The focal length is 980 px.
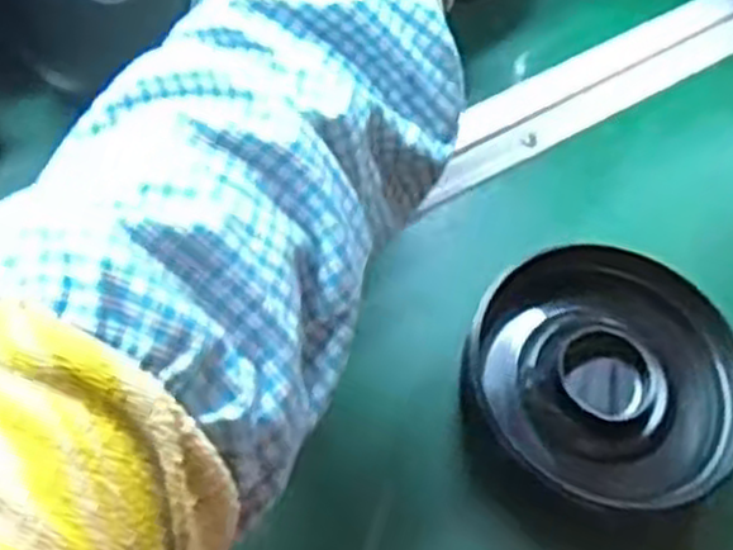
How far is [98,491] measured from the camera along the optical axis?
0.230 meters

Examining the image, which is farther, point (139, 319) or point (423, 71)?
point (423, 71)

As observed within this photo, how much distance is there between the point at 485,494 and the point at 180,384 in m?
0.261

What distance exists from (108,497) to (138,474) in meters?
0.011

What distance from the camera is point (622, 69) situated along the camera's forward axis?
0.593 metres

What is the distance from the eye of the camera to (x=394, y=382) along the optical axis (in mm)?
493

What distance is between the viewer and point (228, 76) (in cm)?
31.3

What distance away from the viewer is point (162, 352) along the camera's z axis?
0.838 ft

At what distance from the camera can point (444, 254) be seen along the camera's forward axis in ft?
1.706

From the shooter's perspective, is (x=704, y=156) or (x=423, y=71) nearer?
(x=423, y=71)

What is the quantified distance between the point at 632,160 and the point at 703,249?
0.202 feet

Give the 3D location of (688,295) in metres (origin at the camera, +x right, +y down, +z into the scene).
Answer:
(0.145, 0.007, 0.484)

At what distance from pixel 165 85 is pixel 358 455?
0.225 metres

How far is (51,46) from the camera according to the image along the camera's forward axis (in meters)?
0.490

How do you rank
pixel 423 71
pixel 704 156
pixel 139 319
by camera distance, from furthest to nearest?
pixel 704 156 > pixel 423 71 > pixel 139 319

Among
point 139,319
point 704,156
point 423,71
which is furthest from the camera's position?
point 704,156

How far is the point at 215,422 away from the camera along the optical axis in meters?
0.265

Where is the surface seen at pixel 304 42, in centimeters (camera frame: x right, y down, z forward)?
(-2.4, -8.6, 35.6)

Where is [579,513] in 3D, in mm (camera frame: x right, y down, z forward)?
(94, 108, 490)

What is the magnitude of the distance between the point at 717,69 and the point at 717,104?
0.027 m

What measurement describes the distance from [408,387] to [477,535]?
73 mm

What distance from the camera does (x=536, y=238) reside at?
1.760 feet
